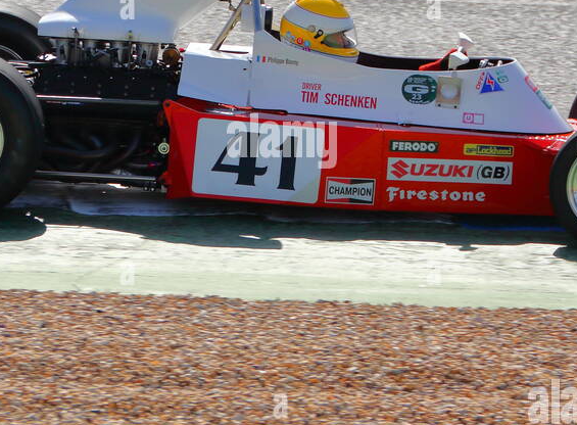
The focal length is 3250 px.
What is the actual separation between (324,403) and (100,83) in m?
5.71

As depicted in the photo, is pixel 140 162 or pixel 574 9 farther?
pixel 574 9

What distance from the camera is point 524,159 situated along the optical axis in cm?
1598

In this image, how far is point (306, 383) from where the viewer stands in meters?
11.5

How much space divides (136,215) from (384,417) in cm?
558

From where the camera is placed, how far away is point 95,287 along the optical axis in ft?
46.1

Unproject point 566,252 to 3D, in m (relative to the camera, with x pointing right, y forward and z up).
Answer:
(1.34, 15.65, -0.19)

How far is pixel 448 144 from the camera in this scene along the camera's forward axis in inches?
629

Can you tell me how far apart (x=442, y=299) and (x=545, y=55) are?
8760 millimetres

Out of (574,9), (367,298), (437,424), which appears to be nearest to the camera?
(437,424)

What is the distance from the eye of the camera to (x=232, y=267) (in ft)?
49.1

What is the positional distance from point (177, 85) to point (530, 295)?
113 inches

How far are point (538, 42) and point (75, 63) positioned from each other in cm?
717

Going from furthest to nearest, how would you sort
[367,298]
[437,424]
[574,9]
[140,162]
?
[574,9] → [140,162] → [367,298] → [437,424]

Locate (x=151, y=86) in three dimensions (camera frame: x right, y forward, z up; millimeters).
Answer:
(-695, 16526, 641)

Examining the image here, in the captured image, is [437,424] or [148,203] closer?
[437,424]

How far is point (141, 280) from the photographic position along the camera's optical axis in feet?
47.1

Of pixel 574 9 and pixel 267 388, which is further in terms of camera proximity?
pixel 574 9

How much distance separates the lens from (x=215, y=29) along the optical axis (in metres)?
23.8

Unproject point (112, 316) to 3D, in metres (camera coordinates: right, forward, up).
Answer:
(-0.69, 12.71, -0.40)

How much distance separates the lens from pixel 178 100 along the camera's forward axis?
53.5ft

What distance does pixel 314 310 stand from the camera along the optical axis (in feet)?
43.0

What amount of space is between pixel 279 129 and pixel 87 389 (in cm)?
478
